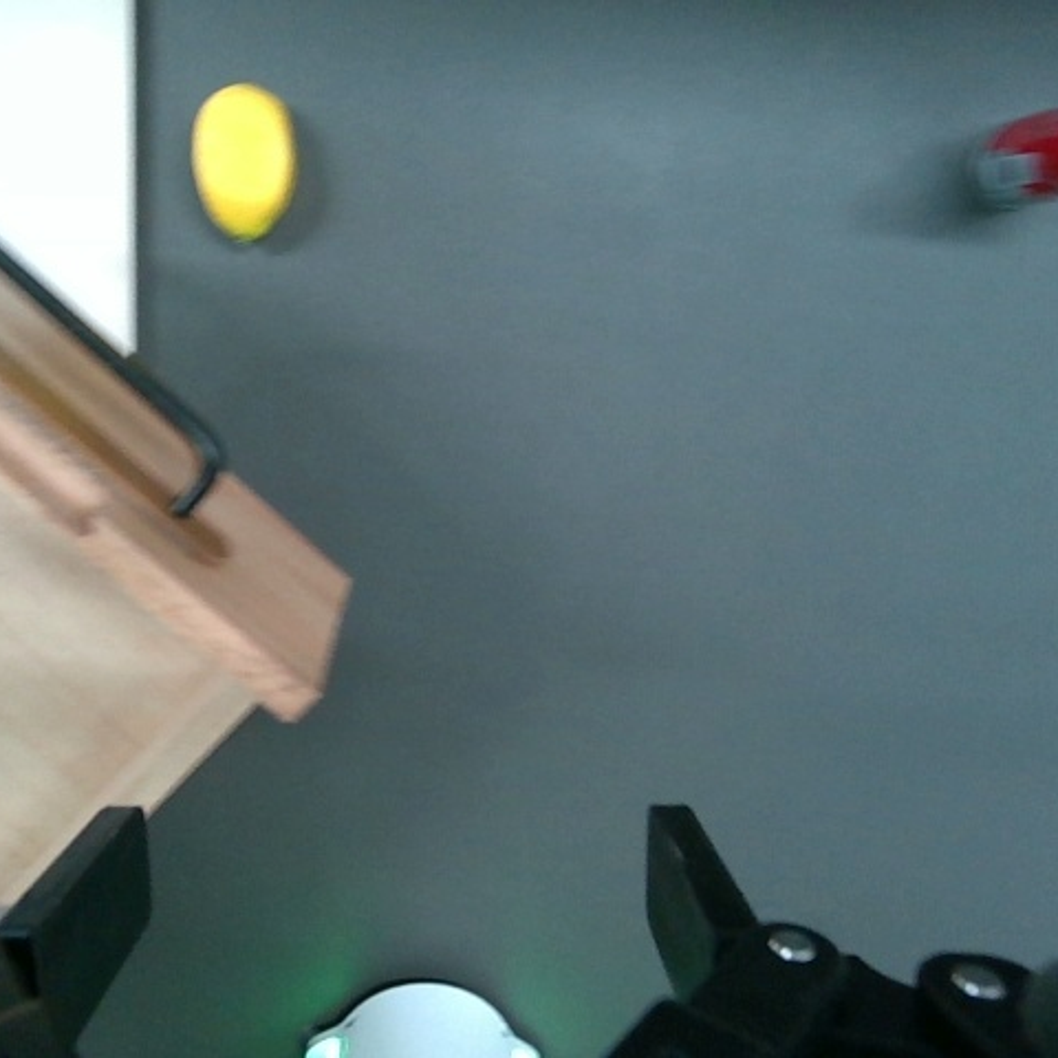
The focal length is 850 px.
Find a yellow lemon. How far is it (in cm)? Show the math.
Position in the image: (243, 131)
Edges: (244, 84), (244, 241)
Size in the image = 241 - 84 = 157 px
Real size ≈ 8.6 cm
Distance from the camera = focal length × real size / size in the image = 850 × 8.6 / 157 = 46.6 cm
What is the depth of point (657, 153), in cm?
52.8
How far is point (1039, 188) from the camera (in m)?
0.487
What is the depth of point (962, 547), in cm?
60.2
